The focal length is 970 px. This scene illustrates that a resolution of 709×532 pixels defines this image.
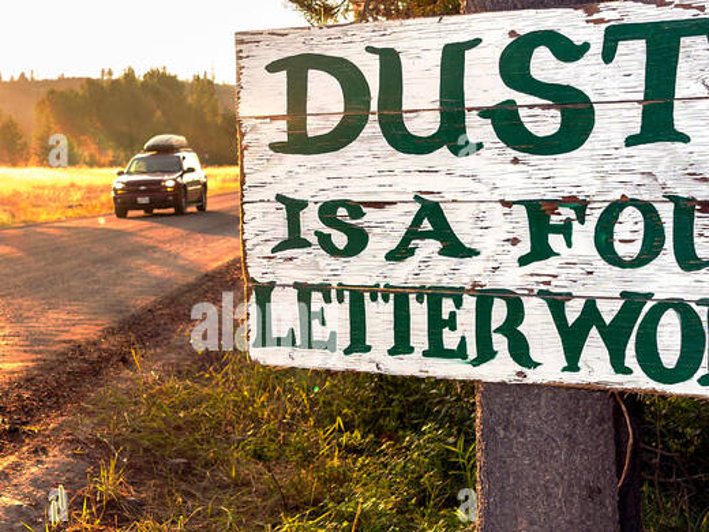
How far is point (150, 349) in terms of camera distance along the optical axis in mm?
8865

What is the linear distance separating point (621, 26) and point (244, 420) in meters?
4.87

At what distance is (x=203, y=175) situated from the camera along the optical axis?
29089 millimetres

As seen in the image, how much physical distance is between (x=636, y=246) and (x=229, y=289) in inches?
429

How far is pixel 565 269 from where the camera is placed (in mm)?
1889

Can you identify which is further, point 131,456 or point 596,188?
point 131,456

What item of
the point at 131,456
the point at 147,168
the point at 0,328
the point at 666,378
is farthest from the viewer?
the point at 147,168

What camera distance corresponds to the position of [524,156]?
192 cm

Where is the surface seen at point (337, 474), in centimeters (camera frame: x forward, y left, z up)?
(526, 10, -115)

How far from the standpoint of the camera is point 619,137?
1858 millimetres

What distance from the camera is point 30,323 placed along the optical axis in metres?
10.3

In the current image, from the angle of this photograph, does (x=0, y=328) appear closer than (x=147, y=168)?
Yes

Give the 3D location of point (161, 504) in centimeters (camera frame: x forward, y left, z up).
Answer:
(501, 104, -128)

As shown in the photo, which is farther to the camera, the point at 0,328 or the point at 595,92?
the point at 0,328

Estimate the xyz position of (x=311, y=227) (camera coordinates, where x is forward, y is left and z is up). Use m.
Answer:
(2.09, 0.10, 0.08)

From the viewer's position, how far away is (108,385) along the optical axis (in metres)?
7.42

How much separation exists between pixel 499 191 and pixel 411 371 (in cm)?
42

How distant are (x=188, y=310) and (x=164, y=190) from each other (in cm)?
1622

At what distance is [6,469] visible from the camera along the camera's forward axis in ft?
17.7

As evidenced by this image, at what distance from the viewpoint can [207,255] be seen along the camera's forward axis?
16751 millimetres

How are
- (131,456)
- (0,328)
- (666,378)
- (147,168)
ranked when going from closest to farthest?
(666,378), (131,456), (0,328), (147,168)

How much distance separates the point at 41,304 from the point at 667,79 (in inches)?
421

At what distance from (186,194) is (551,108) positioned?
26.3 meters
